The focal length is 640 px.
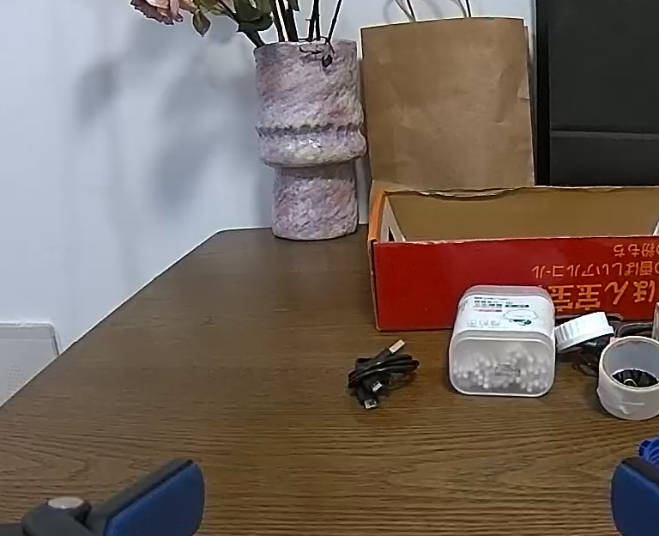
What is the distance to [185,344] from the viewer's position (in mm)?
513

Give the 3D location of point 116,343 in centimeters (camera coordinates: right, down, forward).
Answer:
(-18.4, 6.2, 52.8)

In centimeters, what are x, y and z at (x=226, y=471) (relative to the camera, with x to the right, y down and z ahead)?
(-5.8, 10.8, 33.1)

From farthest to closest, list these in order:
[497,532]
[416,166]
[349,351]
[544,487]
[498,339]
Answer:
[416,166]
[349,351]
[498,339]
[544,487]
[497,532]

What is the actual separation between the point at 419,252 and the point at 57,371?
0.299m

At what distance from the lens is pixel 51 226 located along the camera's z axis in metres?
1.007

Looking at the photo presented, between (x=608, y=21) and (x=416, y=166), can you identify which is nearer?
(x=608, y=21)

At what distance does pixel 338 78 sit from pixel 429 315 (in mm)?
377

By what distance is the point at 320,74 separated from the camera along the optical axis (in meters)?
0.737

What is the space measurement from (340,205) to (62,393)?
0.457 m

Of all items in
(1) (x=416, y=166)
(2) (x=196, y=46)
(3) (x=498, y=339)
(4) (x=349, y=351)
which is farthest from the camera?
(2) (x=196, y=46)

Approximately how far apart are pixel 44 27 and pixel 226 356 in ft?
2.407

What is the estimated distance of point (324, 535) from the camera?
273 mm

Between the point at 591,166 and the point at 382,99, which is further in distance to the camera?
the point at 382,99

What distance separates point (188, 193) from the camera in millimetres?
945

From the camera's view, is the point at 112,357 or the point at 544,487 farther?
the point at 112,357

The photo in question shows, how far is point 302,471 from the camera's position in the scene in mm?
325

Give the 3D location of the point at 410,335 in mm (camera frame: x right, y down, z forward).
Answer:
(62, 52, 490)

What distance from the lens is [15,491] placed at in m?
0.319

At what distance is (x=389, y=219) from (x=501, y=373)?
0.946ft

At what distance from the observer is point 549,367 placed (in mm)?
369

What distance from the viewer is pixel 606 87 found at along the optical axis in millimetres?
687

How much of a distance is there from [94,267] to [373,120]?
519 mm
